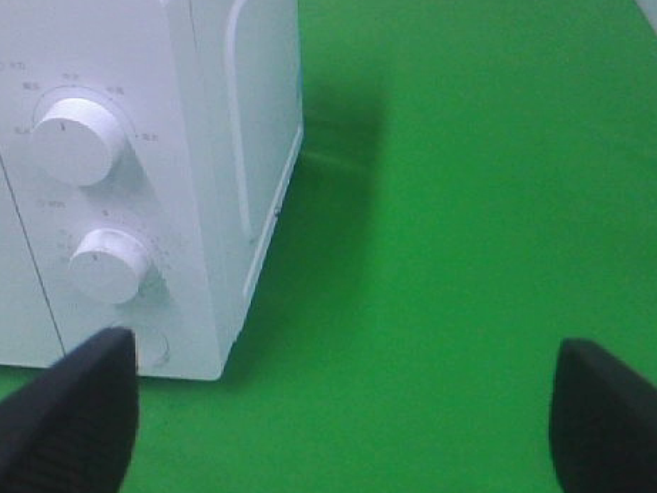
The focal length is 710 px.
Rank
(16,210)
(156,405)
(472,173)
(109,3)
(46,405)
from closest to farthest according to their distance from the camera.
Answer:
(46,405)
(109,3)
(16,210)
(156,405)
(472,173)

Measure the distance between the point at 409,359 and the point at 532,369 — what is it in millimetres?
75

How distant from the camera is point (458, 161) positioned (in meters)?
0.617

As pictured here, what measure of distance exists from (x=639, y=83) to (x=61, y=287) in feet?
1.956

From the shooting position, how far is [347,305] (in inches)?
19.18

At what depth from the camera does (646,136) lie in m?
0.642

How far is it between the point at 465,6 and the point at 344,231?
0.472m

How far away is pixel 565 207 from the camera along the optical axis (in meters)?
0.565

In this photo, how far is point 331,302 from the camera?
19.28 inches

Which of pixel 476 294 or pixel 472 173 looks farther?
pixel 472 173

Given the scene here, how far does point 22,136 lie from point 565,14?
2.339 feet

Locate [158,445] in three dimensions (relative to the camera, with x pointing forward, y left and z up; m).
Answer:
(0.409, 0.093, -0.109)

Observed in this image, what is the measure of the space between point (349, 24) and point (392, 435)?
0.575 meters

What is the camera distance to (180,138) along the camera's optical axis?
0.324 m

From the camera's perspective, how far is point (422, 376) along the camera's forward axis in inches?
17.32

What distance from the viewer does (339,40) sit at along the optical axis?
812 millimetres

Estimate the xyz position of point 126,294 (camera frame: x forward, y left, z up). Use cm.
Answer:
(36.4, 10.1, -2.4)

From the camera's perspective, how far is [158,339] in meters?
0.405

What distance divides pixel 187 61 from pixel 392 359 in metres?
0.228

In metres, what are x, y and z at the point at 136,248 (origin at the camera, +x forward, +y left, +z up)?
(0.360, 0.096, -0.001)

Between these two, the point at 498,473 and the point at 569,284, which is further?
the point at 569,284

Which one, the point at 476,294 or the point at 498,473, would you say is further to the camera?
the point at 476,294

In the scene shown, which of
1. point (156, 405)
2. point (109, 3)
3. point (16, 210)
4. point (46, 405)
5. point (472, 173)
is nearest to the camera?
point (46, 405)
